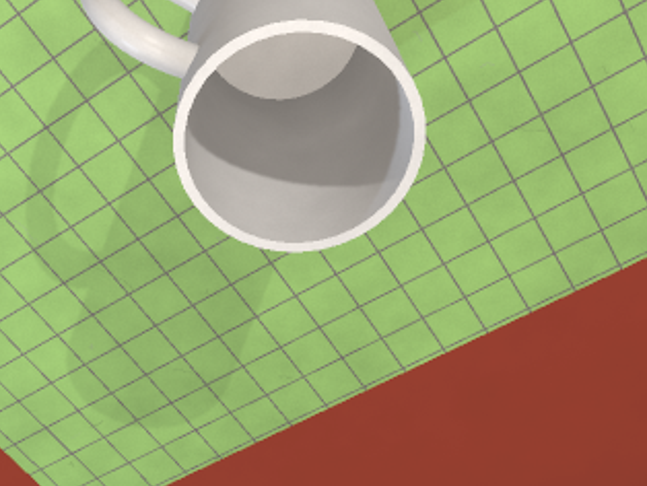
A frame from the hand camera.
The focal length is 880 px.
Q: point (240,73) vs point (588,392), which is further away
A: point (588,392)
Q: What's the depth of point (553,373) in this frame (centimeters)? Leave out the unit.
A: 42.7
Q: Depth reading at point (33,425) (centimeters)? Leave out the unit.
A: 41.9
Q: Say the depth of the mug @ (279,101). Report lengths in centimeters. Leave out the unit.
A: 33.9
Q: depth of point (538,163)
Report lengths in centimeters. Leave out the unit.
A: 37.0
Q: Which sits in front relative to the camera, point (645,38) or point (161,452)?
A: point (645,38)
